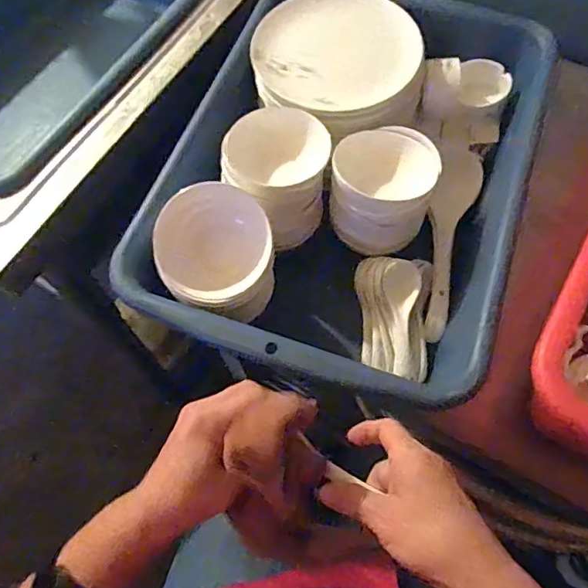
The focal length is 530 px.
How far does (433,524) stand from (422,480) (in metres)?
0.027

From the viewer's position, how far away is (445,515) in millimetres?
337

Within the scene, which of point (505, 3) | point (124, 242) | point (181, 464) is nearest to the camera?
point (181, 464)

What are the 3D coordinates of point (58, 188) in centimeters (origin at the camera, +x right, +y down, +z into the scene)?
(-26.7, -12.0, 59.5)

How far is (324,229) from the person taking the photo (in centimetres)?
65.3

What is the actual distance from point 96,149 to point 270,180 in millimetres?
208

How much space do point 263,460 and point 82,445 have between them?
54.24 inches

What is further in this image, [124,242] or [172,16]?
[172,16]

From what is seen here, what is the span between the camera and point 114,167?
0.645m

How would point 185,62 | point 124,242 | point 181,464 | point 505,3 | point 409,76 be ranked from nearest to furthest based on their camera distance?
point 181,464
point 124,242
point 409,76
point 185,62
point 505,3

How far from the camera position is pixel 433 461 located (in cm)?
36.0

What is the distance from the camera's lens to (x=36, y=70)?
0.896 meters

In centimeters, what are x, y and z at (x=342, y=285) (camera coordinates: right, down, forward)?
(6.0, -1.2, 65.0)

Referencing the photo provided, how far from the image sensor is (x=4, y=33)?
865 mm

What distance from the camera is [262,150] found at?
58.4cm

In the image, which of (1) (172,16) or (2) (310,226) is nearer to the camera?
(2) (310,226)

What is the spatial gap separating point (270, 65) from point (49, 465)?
135.2 cm

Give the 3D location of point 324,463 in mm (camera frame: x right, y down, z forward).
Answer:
(23, 125, 393)

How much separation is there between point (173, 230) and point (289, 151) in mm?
179

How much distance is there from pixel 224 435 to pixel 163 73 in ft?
1.613

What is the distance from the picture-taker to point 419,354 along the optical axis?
0.597 m

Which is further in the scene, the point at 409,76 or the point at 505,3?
the point at 505,3

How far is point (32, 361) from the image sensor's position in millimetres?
1436
